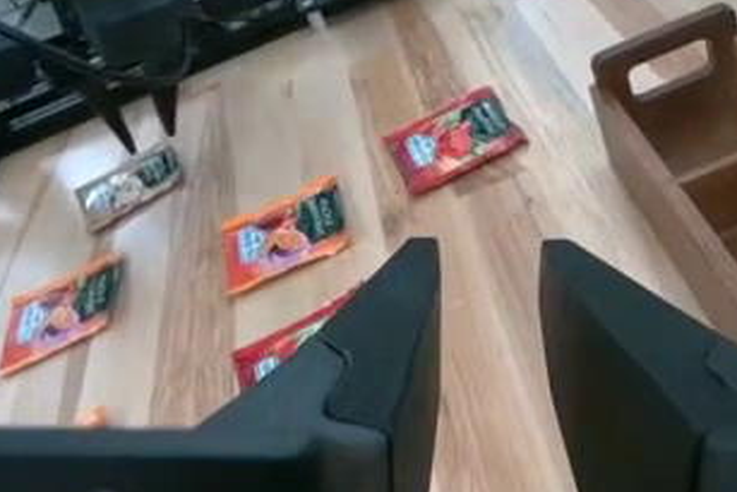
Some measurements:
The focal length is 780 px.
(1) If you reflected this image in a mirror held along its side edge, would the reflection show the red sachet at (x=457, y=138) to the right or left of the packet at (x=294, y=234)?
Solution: left
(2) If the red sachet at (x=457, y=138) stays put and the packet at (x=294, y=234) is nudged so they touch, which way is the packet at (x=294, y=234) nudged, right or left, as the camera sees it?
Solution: right
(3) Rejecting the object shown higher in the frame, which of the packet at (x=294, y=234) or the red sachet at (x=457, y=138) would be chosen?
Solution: the packet
